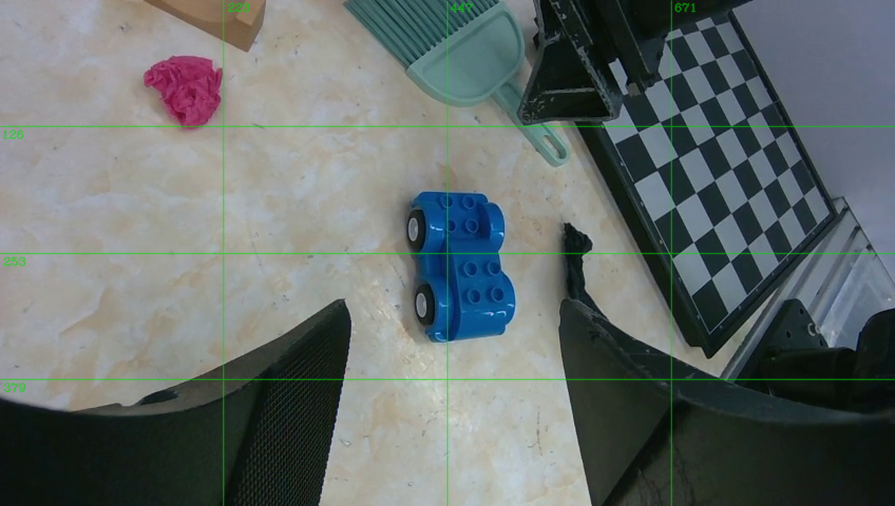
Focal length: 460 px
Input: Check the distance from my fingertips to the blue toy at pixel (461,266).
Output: around 11.9 cm
